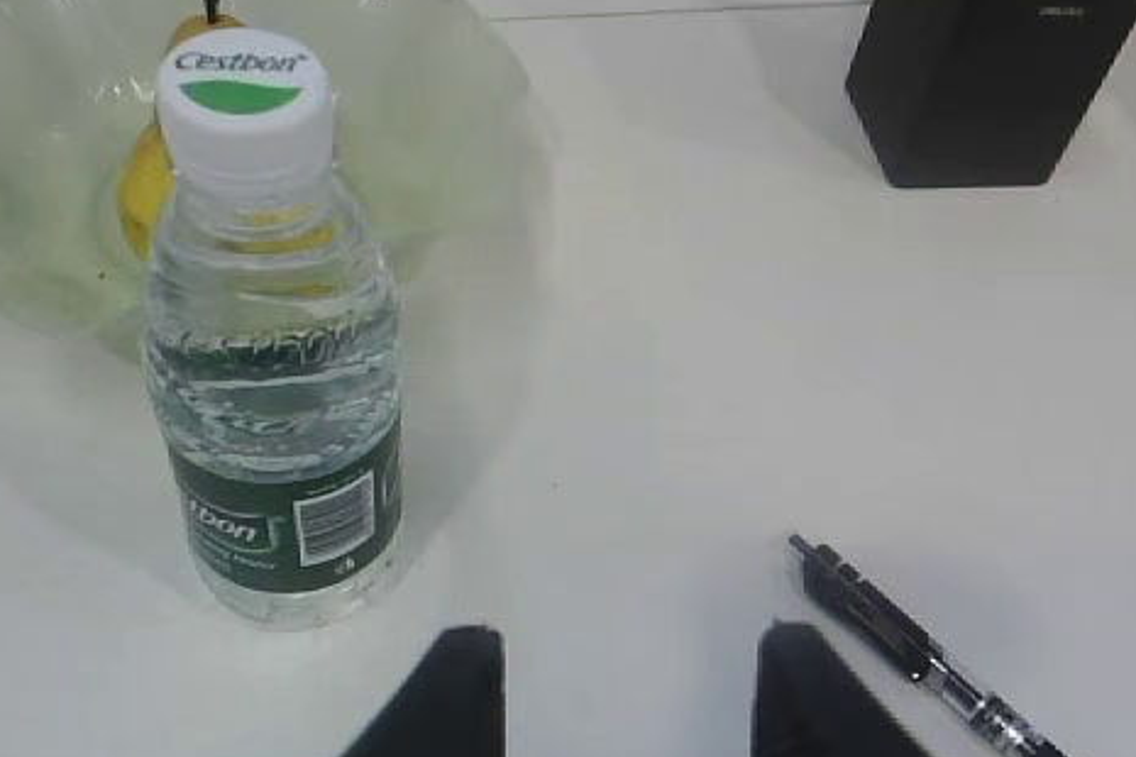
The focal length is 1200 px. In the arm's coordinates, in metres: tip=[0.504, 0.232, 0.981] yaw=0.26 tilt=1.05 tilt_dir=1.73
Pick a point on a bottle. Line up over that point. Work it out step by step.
Bottle: at (282, 340)
Going straight down, the gripper lands: below the picture
Error right in the picture ≈ -0.059 m
Error up in the picture ≈ 0.119 m
Picture right, in the arm's axes = (cos(yaw), sin(yaw)) = (cos(0.26), sin(0.26)) = (0.966, 0.257)
Picture up, in the arm's axes = (-sin(yaw), cos(yaw)) = (-0.257, 0.966)
Move = error right × picture right + error up × picture up = -0.059 × (0.966, 0.257) + 0.119 × (-0.257, 0.966) = (-0.088, 0.100) m
New position = tip + move = (0.504, 0.232) + (-0.088, 0.100) = (0.416, 0.332) m
Distance to move = √((-0.088)² + 0.100²) = 0.133 m
Lined up to begin with (within 0.02 m)? 0.133 ≥ 0.02, so no
